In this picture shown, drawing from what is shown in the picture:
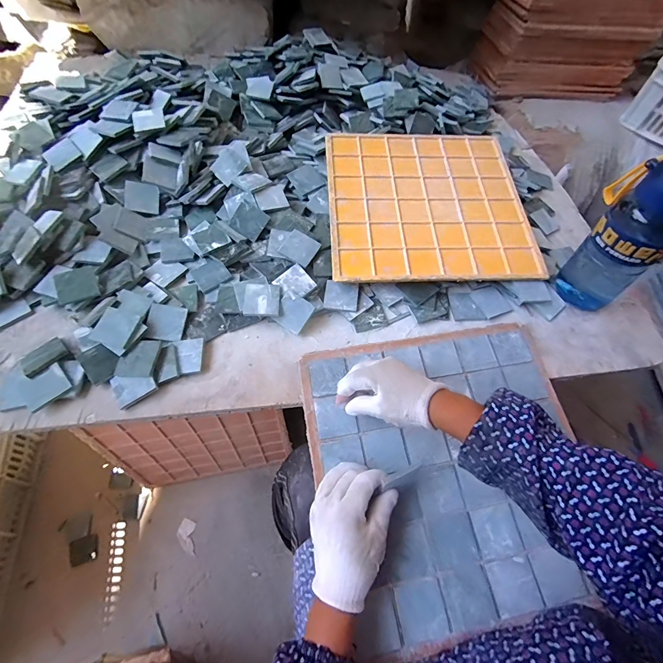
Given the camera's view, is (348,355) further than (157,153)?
No

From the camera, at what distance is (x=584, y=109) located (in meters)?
0.958

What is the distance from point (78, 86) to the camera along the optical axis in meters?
0.671

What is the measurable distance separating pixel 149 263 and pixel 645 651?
70.0cm

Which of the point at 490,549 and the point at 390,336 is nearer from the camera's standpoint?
the point at 490,549

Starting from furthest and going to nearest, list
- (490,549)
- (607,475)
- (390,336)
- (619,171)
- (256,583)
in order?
(619,171)
(256,583)
(390,336)
(490,549)
(607,475)

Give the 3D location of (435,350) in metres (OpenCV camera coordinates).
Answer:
(0.145, 0.024, 0.487)

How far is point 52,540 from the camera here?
2.596ft

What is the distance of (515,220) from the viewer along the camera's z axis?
566 mm

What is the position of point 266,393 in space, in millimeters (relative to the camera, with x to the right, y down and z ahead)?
(-84, 80, 474)

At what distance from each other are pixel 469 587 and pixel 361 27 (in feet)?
4.189

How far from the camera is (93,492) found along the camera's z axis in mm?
840

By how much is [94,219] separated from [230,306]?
0.265m

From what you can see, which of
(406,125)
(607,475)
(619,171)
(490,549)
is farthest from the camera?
(619,171)

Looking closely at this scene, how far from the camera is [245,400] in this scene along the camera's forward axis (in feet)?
1.546

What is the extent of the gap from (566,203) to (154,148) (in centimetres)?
77.3

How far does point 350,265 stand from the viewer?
527 millimetres

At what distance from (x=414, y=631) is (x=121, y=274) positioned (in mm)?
577

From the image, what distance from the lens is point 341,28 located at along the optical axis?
980mm

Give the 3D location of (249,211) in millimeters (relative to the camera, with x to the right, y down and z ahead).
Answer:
(-128, -191, 559)

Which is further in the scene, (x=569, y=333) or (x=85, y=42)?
(x=85, y=42)

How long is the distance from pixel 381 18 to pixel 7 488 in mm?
1445

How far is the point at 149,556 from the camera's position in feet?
2.649
